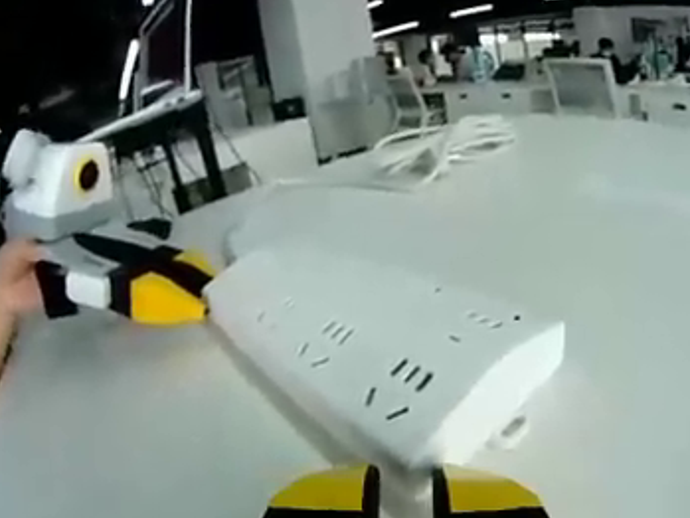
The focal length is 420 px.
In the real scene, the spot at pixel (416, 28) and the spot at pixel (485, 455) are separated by 573.7 cm, point to point.
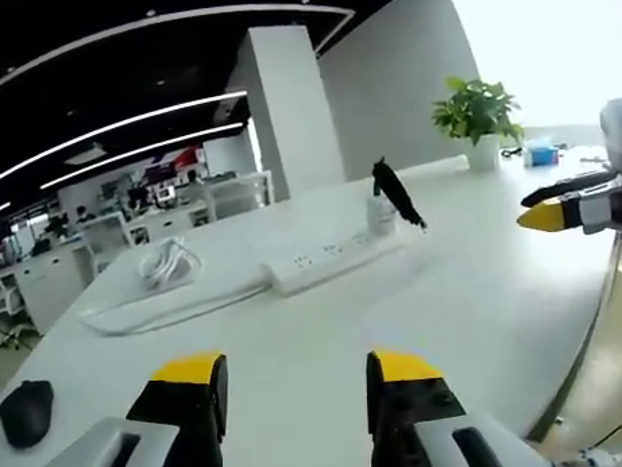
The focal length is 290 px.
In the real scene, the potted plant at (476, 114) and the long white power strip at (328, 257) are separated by 85.4 cm, point to point.
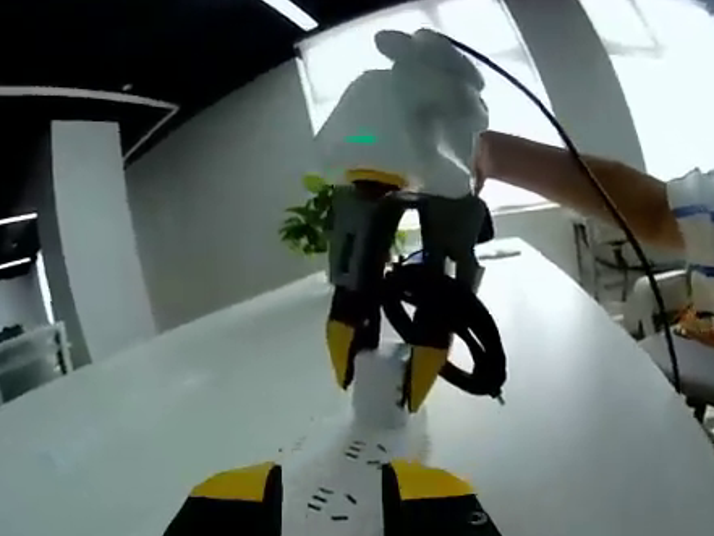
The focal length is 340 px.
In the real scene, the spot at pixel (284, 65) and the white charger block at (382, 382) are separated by 300.2 cm, point to point.
